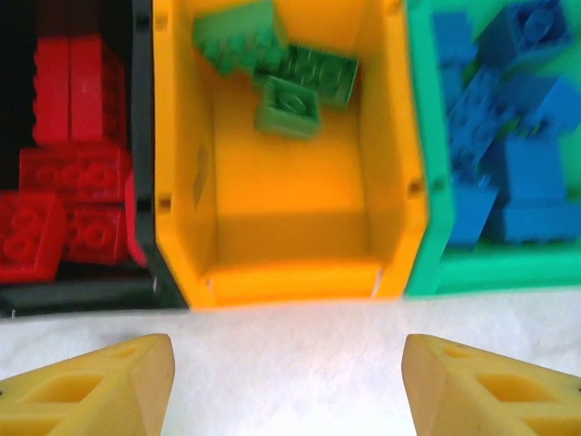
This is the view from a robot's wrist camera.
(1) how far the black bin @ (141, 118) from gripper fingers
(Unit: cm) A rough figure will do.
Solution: Approximately 13 cm.
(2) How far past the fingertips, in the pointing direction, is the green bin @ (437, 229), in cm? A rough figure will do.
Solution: Approximately 7 cm.
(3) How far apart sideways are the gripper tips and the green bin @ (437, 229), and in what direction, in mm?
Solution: Right 68 mm.
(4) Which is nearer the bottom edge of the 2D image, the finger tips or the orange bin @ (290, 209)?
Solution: The finger tips.
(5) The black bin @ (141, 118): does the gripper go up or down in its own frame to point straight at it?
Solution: Up.
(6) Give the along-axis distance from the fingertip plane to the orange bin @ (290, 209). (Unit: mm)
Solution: Approximately 147 mm.
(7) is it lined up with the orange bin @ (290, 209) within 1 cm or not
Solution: No.
